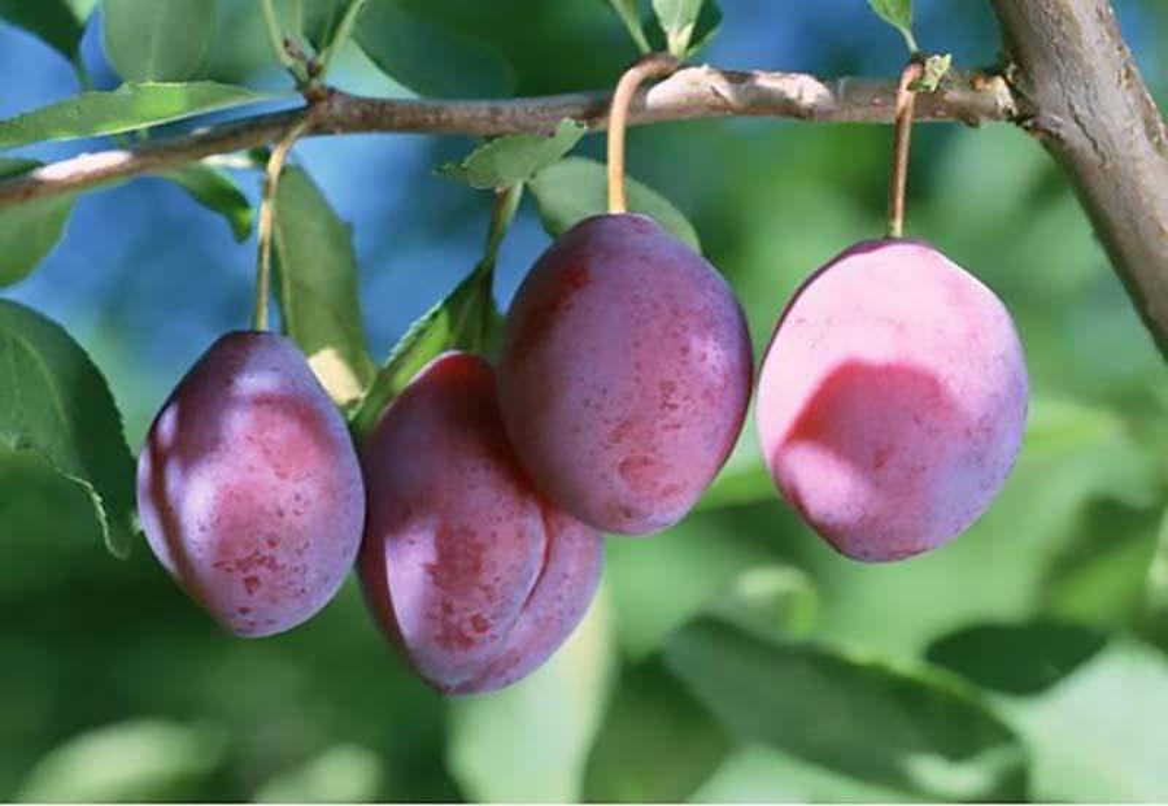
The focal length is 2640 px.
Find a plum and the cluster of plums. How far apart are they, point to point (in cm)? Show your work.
Plum: pixel (466, 536), depth ~ 37.0 cm
Cluster of plums: pixel (583, 441), depth ~ 34.8 cm
Offset across the image ~ 2.1 cm
Depth offset = 37.0 - 34.8 = 2.2 cm
Total distance = sqrt(offset across the image**2 + depth offset**2) = sqrt(2.1**2 + 2.2**2) = 3.0 cm
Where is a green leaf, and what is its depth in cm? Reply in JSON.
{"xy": [321, 288], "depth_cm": 42.7}
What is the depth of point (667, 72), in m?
0.369
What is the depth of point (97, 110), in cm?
34.8
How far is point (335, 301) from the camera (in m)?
0.427
